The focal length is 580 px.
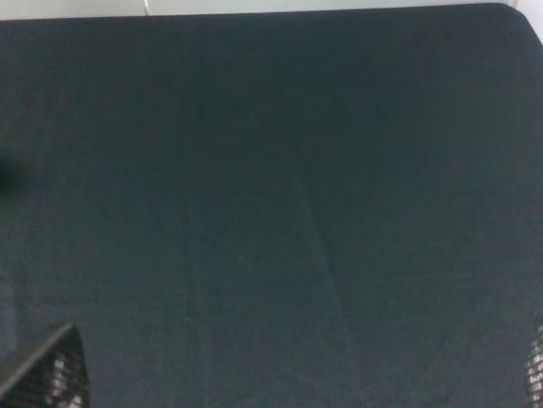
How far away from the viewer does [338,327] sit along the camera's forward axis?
0.41m

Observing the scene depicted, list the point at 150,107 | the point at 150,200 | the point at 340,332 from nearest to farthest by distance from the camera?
the point at 340,332 < the point at 150,200 < the point at 150,107

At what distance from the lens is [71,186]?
0.48m

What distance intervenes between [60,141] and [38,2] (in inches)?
8.87

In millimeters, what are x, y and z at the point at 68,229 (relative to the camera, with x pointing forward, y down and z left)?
(454, 19, 156)

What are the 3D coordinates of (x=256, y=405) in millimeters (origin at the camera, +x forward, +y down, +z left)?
(371, 127, 9)

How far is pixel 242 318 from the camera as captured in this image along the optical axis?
0.41m

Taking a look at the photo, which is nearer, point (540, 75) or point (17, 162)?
point (17, 162)

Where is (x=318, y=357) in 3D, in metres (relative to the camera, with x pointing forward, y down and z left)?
(0.392, 0.103, -0.032)

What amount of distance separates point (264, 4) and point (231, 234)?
0.33 meters

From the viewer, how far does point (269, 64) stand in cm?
59.3

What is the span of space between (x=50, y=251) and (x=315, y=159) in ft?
0.75

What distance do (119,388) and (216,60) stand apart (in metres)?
0.34

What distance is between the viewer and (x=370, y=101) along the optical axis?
0.56 meters

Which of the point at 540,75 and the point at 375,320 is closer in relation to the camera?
the point at 375,320

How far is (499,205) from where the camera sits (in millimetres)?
481

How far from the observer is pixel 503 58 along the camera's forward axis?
61.2 centimetres

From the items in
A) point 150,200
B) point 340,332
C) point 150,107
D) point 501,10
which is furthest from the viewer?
point 501,10

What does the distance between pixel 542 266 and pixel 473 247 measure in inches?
2.03

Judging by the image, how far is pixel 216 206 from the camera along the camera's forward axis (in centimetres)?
47.2

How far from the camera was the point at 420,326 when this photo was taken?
408 millimetres

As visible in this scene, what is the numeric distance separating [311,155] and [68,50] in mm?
278

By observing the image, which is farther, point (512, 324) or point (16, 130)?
point (16, 130)
